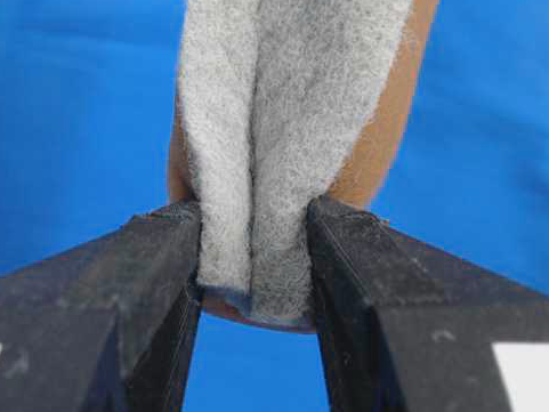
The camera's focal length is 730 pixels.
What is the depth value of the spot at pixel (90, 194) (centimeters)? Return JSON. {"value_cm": 31.3}
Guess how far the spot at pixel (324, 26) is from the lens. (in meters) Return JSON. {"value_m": 0.133}
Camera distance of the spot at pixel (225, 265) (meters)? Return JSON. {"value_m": 0.141}
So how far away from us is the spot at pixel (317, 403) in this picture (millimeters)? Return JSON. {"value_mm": 290}
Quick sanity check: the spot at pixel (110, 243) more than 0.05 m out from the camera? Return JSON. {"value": true}
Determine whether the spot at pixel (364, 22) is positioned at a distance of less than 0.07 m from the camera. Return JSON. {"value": false}
